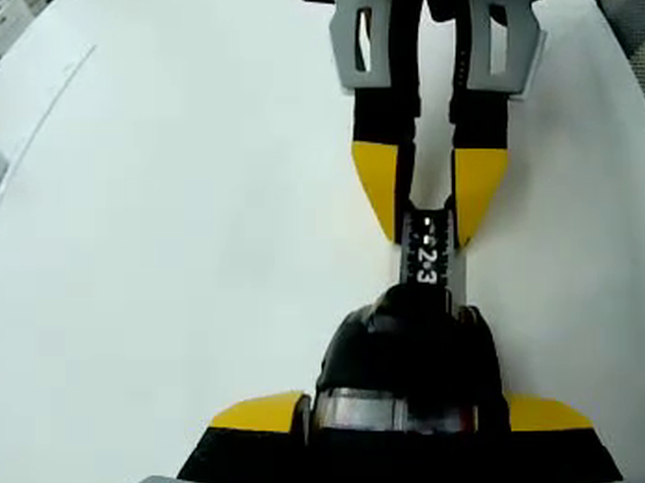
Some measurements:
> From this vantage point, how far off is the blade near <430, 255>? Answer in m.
0.172
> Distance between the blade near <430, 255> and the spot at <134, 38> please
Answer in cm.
43.1
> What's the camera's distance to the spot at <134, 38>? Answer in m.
0.389
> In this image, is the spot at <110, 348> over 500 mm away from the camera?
No.
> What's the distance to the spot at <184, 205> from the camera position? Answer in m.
0.232
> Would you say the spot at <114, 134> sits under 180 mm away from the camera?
No.
